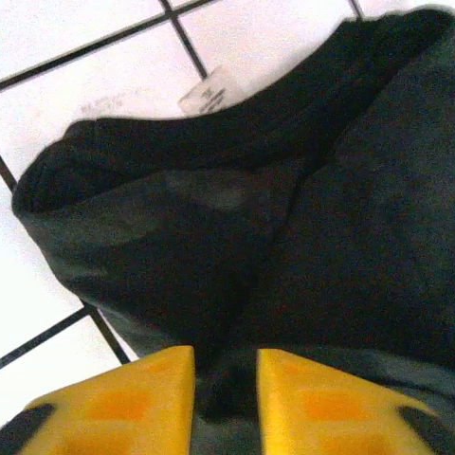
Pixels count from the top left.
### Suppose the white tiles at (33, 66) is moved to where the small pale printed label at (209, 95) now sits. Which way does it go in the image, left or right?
right

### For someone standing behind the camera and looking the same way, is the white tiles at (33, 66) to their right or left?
left

